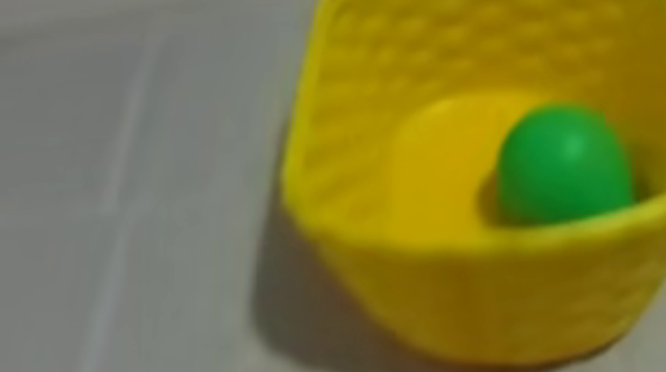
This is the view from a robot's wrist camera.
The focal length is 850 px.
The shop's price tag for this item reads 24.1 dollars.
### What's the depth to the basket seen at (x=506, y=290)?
Approximately 33.0 centimeters

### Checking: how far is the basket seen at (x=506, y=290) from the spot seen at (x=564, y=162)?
Approximately 10.0 centimeters

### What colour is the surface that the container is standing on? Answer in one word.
Grey

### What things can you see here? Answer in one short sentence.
There is a yellow basket with a smooth, rounded green object inside it, on a grey tiled surface.

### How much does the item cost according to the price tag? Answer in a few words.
24.1 dollars

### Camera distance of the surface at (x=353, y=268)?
Approximately 34.6 centimeters

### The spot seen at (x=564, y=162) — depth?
Approximately 40.2 centimeters

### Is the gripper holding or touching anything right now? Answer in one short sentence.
No gripper can be seen in the photo, so nothing is visibly being held or touched.

